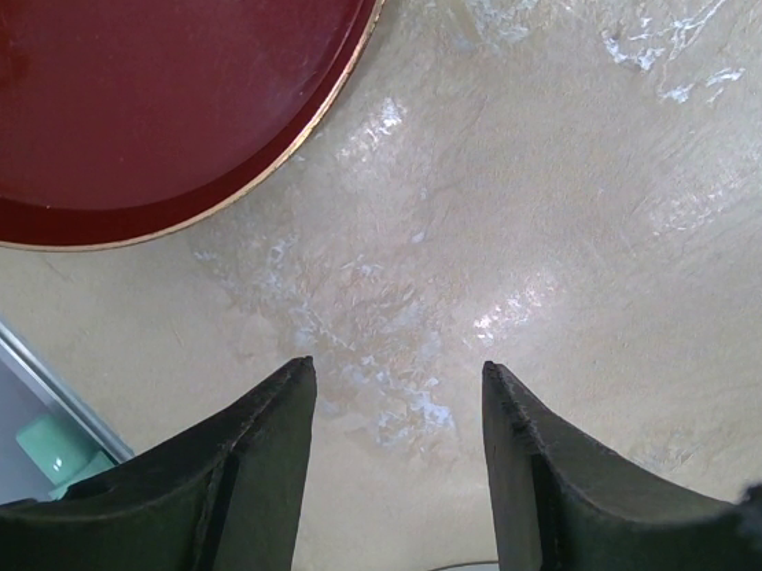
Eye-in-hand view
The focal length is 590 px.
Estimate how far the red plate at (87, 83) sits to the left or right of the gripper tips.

0.128 metres left

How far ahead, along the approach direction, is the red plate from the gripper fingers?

0.133 metres

